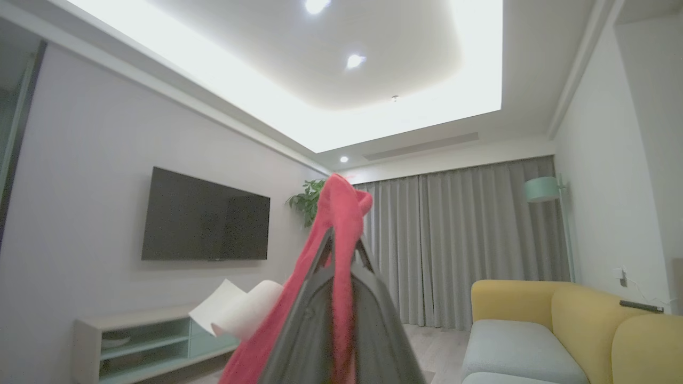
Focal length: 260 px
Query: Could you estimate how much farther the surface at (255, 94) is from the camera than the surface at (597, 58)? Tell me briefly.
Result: Close to 3.0 ft.
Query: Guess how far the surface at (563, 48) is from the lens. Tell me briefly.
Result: The depth is 6.1 ft.
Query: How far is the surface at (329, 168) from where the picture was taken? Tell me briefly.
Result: 13.8 ft.
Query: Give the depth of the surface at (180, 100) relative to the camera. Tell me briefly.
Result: 7.3 ft.
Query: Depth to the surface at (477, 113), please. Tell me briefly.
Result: The depth is 8.9 ft.
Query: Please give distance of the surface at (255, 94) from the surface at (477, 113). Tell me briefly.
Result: I'd say 7.4 ft.
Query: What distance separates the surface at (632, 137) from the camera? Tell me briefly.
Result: Looks like 4.3 ft.
